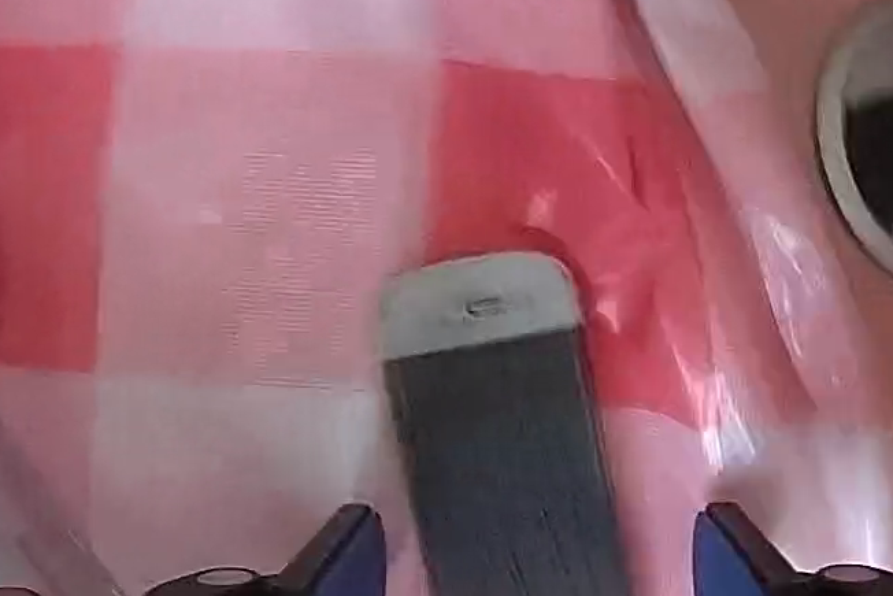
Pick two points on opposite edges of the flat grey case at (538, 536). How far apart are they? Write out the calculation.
True size ~ 3.2 cm
Endpoints: (422, 558), (619, 522)
Apparent size = sqrt((619 - 422)**2 + (558 - 522)**2) = 200 px
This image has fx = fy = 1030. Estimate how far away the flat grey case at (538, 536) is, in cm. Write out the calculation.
Depth = focal length * true size / apparent size = 1030 * 3.2 / 200 = 16.5 cm
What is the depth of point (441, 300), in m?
0.163
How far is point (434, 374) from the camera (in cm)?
16.2
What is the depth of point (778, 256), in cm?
15.5
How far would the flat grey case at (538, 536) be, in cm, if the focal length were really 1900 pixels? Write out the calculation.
Depth = focal length * true size / apparent size = 1900 * 3.2 / 200 = 30.4 cm
